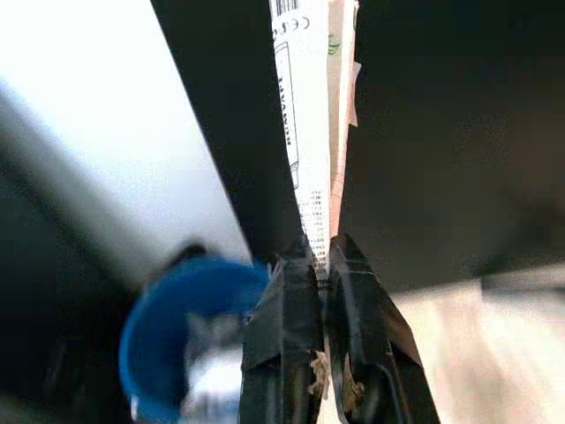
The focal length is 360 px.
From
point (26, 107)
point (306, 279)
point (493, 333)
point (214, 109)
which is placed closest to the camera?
point (306, 279)

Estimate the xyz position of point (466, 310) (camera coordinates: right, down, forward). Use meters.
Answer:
(0.446, 0.243, 0.847)

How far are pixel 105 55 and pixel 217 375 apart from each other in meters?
0.591

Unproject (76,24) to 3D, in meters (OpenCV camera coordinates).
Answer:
(-0.319, -0.289, 0.552)

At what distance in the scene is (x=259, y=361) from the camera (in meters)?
0.064

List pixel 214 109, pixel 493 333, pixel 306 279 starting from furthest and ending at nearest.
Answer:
pixel 493 333
pixel 214 109
pixel 306 279

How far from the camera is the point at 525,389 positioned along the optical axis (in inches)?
28.32

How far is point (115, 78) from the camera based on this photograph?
0.622m

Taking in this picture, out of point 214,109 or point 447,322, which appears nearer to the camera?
point 214,109

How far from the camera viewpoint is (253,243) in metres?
0.724

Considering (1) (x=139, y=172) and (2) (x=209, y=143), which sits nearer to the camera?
(2) (x=209, y=143)

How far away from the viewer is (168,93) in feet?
2.131

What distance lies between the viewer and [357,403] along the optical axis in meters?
0.065

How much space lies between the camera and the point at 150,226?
2.960ft

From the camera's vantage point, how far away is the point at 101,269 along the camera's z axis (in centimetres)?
88.1

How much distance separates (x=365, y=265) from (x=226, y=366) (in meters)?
0.661

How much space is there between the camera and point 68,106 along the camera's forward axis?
65.2 centimetres

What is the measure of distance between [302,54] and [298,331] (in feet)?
0.184

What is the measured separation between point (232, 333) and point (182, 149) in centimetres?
38.4

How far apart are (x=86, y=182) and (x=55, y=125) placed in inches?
6.09

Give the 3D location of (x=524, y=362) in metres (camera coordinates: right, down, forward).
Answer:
(0.520, 0.327, 0.752)

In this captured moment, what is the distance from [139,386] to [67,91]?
0.538 metres
